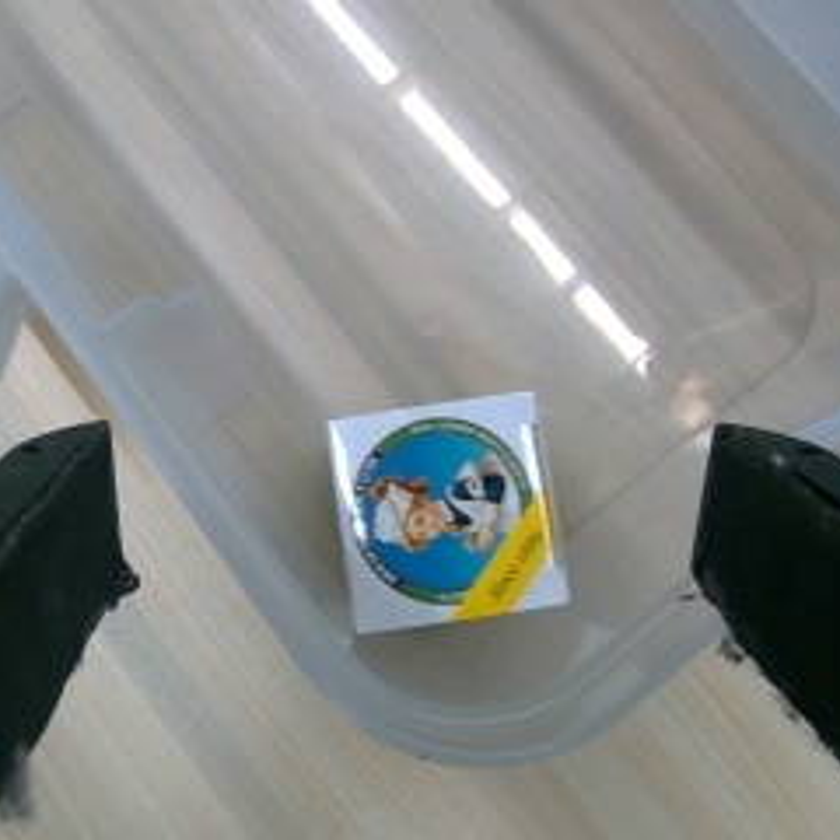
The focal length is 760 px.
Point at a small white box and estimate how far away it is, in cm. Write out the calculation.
Location: (439, 463)
Endpoints: (430, 408), (462, 616)
Size in pixels = √((462 - 430)² + (616 - 408)²) = 210 px
Real size ≈ 4.3 cm
Distance = focal length × real size / size in pixels = 760 × 4.3 / 210 = 15.6 cm
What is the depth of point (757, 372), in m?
0.230
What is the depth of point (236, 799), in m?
0.213
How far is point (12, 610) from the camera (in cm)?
7.0
